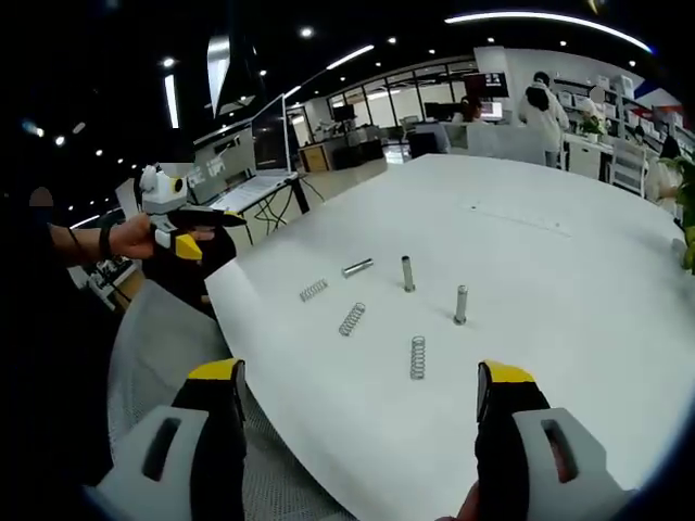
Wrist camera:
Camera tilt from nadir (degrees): 58
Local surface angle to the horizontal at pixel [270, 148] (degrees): 78
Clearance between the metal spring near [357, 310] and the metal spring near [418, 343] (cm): 8.5
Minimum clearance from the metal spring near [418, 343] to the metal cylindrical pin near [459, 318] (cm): 4.8
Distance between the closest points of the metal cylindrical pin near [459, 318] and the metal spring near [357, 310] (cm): 13.0
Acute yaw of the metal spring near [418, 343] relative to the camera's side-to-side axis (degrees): 78
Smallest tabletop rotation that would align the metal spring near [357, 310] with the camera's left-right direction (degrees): 59
